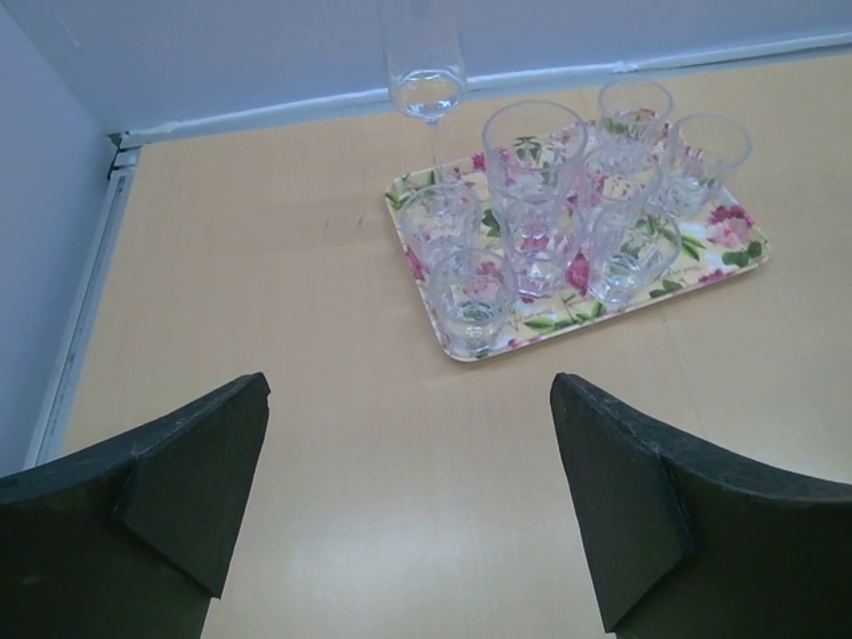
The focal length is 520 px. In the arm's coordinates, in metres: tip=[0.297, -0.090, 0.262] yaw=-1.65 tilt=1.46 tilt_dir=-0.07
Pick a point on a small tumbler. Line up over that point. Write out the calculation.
Small tumbler: at (471, 285)
Where the gripper would land: (450, 545)
Error right in the picture ≈ 0.025 m
Error up in the picture ≈ 0.211 m
Picture right, in the arm's axes = (cos(yaw), sin(yaw)) = (cos(-1.65), sin(-1.65)) = (-0.079, -0.997)
Picture up, in the arm's axes = (-sin(yaw), cos(yaw)) = (0.997, -0.079)
Move = error right · picture right + error up · picture up = 0.025 · (-0.079, -0.997) + 0.211 · (0.997, -0.079) = (0.208, -0.042) m
Goal = tip + move = (0.297, -0.090) + (0.208, -0.042) = (0.505, -0.132) m
Distance to move = √(0.208² + (-0.042)²) = 0.212 m
Lined up before the move (within 0.02 m)? 0.212 ≥ 0.02, so no
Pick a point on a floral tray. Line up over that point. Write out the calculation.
Floral tray: at (726, 245)
Where the gripper would land: (450, 545)
Error right in the picture ≈ 0.252 m
Error up in the picture ≈ 0.239 m
Picture right, in the arm's axes = (cos(yaw), sin(yaw)) = (cos(-1.65), sin(-1.65)) = (-0.079, -0.997)
Picture up, in the arm's axes = (-sin(yaw), cos(yaw)) = (0.997, -0.079)
Move = error right · picture right + error up · picture up = 0.252 · (-0.079, -0.997) + 0.239 · (0.997, -0.079) = (0.218, -0.270) m
Goal = tip + move = (0.297, -0.090) + (0.218, -0.270) = (0.515, -0.360) m
Distance to move = √(0.218² + (-0.270)²) = 0.347 m
Lined up before the move (within 0.02 m)? 0.347 ≥ 0.02, so no
